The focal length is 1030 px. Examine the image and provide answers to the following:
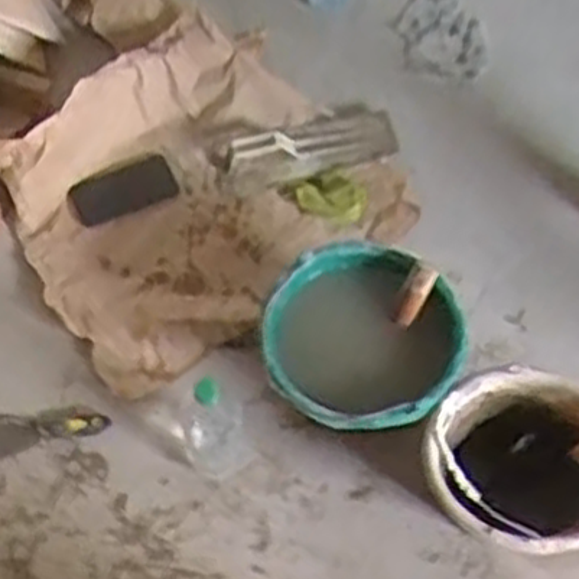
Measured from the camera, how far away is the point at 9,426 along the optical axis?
1.510m

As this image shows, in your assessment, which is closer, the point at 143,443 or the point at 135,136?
the point at 143,443

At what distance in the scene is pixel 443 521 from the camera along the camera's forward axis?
4.737ft

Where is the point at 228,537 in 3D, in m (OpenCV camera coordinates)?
(-0.086, 0.351, 1.448)

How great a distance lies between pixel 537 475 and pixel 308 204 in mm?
564

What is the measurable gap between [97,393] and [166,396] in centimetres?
10.9

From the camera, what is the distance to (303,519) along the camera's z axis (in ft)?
4.778

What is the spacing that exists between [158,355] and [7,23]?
627 mm

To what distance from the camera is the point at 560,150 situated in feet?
5.893

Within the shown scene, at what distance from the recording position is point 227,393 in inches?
57.99

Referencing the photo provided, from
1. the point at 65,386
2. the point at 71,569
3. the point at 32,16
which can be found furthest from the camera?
the point at 32,16

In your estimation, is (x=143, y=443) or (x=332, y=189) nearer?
(x=143, y=443)

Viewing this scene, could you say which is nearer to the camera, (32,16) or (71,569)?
(71,569)

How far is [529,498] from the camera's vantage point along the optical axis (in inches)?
56.76

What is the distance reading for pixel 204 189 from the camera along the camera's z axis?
1.700 metres

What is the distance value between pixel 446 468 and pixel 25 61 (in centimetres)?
99.8

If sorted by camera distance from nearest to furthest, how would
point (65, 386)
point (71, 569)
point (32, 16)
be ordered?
point (71, 569) → point (65, 386) → point (32, 16)

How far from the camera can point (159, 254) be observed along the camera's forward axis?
5.366ft

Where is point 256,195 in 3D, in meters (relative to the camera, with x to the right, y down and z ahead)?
(-0.055, -0.154, 1.701)

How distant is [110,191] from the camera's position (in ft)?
5.446

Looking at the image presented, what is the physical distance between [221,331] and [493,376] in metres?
0.430

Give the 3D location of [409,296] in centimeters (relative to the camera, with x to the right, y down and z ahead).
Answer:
(16.7, 1.0, 146.1)

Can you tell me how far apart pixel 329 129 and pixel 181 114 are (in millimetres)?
251
